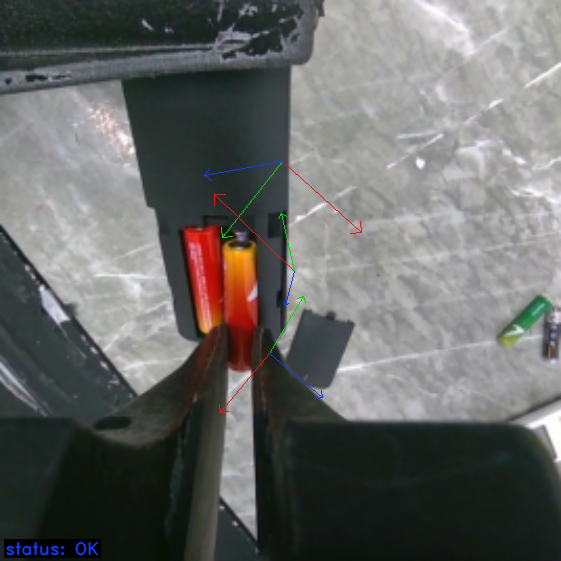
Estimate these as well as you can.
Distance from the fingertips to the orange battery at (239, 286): 0.02 m.
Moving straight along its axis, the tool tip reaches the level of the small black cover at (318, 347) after 0.09 m.
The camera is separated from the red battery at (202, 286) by 0.14 m.
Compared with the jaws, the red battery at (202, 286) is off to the left.
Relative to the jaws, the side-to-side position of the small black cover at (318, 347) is 0.05 m to the right.
